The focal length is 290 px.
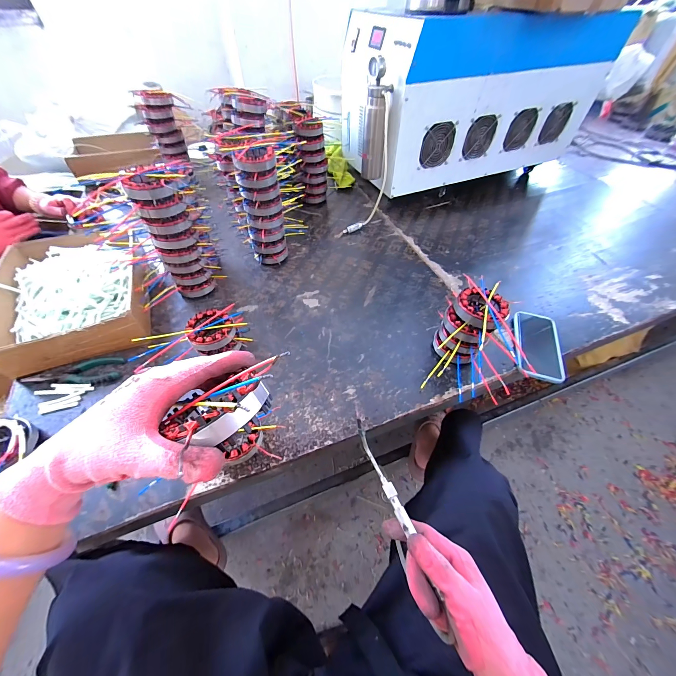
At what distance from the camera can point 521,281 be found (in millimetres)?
746

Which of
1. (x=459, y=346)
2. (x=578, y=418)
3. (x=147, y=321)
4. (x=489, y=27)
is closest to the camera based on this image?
(x=459, y=346)

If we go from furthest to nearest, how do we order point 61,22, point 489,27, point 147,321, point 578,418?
point 61,22, point 578,418, point 489,27, point 147,321

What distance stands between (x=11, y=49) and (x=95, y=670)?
213.2 cm

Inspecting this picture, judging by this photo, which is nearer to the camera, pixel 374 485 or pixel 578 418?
pixel 374 485

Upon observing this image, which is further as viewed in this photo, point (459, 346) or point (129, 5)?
point (129, 5)

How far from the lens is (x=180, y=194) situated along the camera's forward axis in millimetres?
522

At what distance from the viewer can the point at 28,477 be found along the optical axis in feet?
0.61

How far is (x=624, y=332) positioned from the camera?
0.61m

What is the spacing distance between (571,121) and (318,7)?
42.00 inches

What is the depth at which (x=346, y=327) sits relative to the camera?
623 millimetres

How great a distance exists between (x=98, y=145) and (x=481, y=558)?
5.197ft

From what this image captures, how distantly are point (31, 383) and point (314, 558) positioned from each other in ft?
2.58

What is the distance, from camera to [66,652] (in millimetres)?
285

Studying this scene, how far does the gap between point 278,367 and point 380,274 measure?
372mm

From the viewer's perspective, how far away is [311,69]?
126.8cm

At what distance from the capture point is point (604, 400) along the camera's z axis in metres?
1.10

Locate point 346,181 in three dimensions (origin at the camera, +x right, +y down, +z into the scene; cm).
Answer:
(3.0, -55.3, 100.8)

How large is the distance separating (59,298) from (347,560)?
3.135 ft

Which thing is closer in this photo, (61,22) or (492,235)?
(492,235)

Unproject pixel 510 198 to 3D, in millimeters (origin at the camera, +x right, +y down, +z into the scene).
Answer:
(619, -502, 1028)

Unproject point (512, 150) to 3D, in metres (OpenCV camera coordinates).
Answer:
(0.583, -0.625, 0.951)

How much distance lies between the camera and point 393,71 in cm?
71.1
